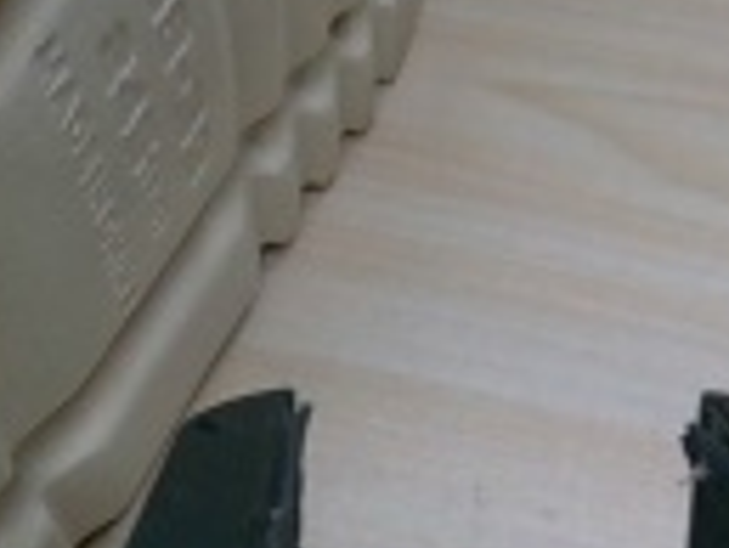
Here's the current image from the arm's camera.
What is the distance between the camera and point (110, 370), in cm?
15.5
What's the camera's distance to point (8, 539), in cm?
14.2
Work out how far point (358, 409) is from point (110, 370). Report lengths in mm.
41
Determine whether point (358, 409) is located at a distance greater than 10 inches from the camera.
no
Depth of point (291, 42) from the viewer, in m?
0.181
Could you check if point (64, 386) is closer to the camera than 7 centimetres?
no
